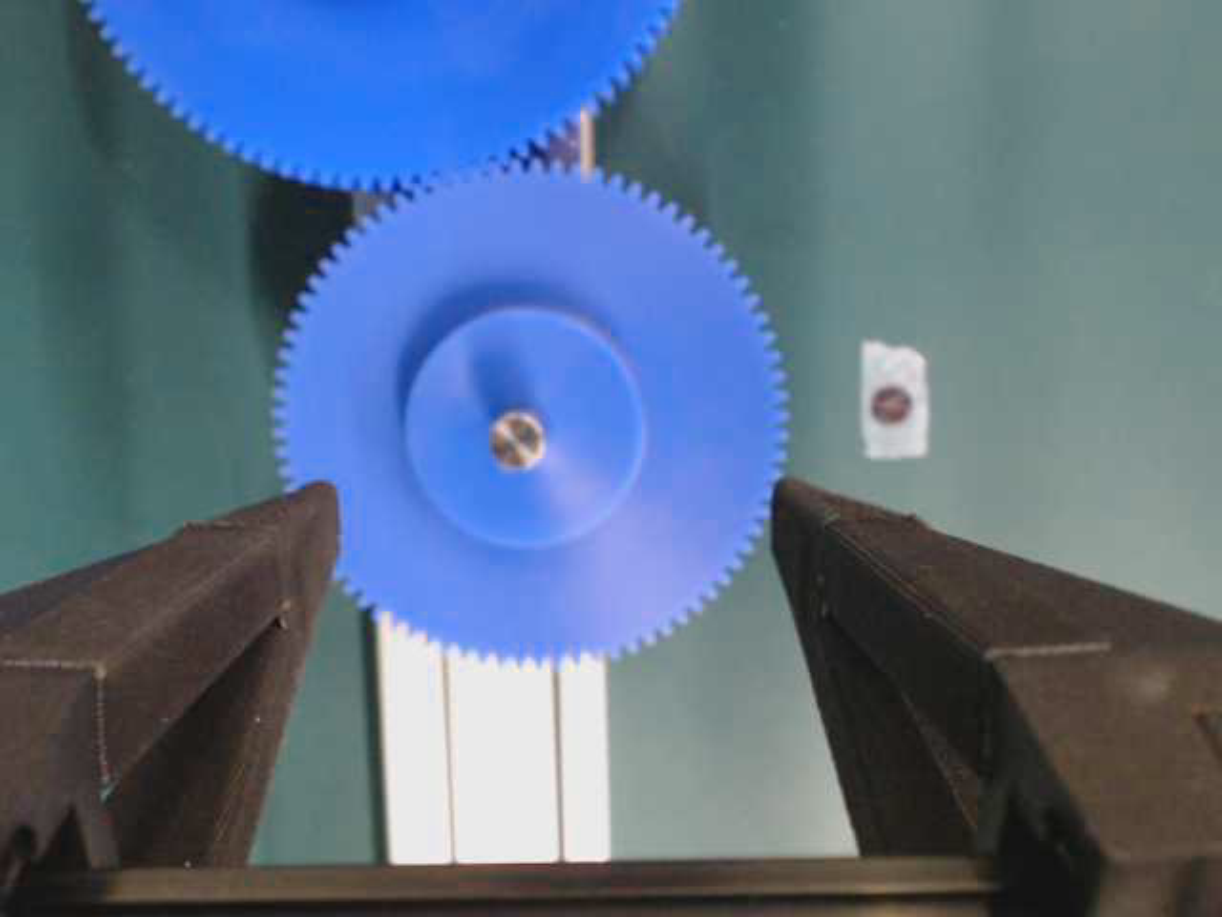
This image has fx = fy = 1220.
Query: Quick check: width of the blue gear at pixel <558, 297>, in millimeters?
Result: Around 123 mm across.
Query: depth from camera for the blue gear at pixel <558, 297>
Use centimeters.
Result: Roughly 28.8 cm.
